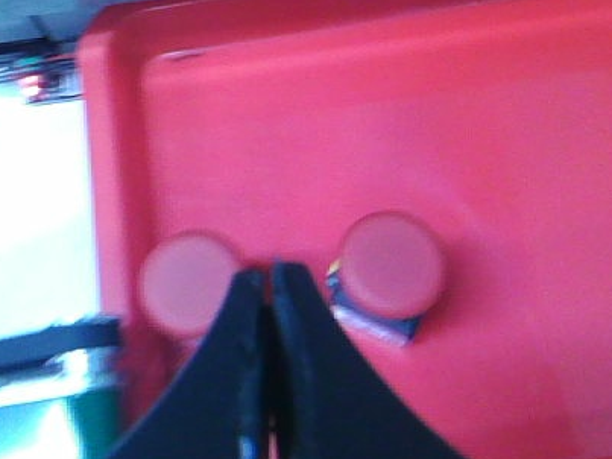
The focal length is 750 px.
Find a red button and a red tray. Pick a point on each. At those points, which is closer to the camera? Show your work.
Red button: at (392, 262), depth ≈ 26.0 cm
Red tray: at (544, 101), depth ≈ 36.4 cm
Comparison: 26.0 < 36.4
Closer: red button
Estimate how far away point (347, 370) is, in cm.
8.2
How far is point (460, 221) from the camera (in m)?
0.343
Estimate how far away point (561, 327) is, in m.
0.321
